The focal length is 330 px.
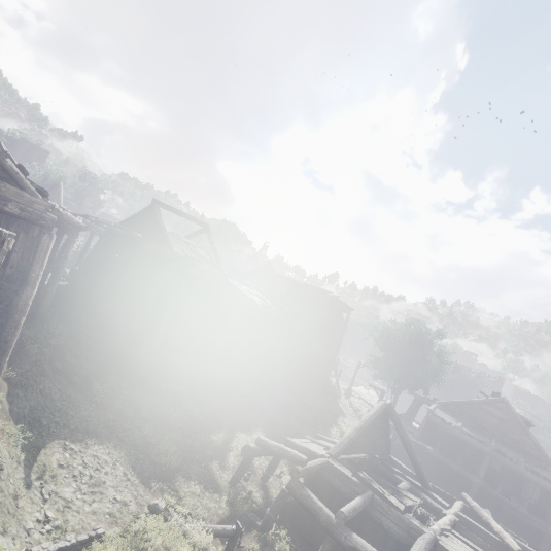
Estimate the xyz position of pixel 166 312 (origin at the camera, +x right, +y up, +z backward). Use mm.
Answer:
(-6314, -2128, -19042)

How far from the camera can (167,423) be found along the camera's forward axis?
1630 centimetres

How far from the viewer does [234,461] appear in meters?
16.5

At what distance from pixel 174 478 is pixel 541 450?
27311mm

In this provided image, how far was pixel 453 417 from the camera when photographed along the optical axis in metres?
28.5

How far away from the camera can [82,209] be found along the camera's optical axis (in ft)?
209

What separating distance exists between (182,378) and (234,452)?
540cm

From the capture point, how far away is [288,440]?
16.6 meters

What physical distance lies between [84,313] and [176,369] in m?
7.45

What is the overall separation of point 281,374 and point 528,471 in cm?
1863

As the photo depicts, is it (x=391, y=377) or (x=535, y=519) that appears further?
(x=391, y=377)

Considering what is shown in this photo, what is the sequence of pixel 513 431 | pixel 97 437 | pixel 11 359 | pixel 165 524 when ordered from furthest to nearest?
pixel 513 431, pixel 97 437, pixel 11 359, pixel 165 524

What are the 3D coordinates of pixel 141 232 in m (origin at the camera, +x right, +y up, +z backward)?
(-9.73, 3.15, -23.65)

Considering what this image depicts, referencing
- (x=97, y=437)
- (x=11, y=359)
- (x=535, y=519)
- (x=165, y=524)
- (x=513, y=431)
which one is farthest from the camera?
(x=513, y=431)

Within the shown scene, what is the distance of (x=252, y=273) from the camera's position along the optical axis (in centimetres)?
3527

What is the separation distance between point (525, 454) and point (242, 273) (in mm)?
26893

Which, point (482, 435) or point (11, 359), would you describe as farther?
point (482, 435)

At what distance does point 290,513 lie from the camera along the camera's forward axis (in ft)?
48.4

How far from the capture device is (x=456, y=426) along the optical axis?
26.6 m

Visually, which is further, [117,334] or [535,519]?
[535,519]

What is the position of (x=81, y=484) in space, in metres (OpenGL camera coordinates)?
(-6.21, -6.68, -10.78)

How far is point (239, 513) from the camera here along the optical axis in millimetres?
13238

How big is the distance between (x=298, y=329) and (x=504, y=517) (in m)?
21.4
